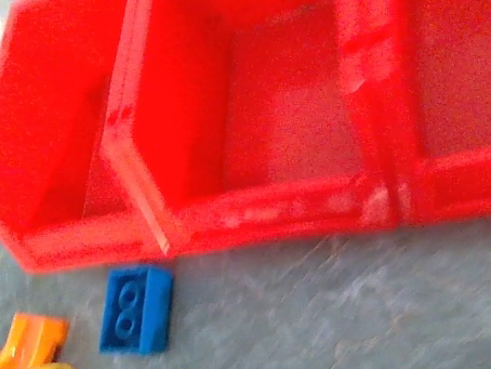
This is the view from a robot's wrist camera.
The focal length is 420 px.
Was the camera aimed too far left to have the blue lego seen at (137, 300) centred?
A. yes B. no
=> B.
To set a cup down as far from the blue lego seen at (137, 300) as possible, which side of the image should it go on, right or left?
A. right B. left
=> A.
